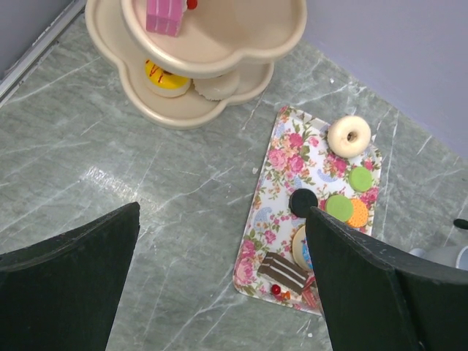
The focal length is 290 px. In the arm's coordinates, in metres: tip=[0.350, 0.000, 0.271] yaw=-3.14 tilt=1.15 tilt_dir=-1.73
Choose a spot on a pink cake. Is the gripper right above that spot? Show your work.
Pink cake: at (164, 14)
Where the gripper would land: (162, 232)
Error right in the picture ≈ -0.032 m
Error up in the picture ≈ 0.194 m
Picture right, in the arm's axes = (cos(yaw), sin(yaw)) = (cos(-3.14), sin(-3.14)) = (-1.000, -0.002)
Picture up, in the arm's axes = (-sin(yaw), cos(yaw)) = (0.002, -1.000)
Move = error right × picture right + error up × picture up = -0.032 × (-1.000, -0.002) + 0.194 × (0.002, -1.000) = (0.032, -0.194) m
Target = tip + move = (0.350, 0.000) + (0.032, -0.194) = (0.382, -0.194) m
Distance to move = √(0.032² + (-0.194)²) = 0.197 m
Lined up (within 0.02 m)? 0.197 ≥ 0.02, so no
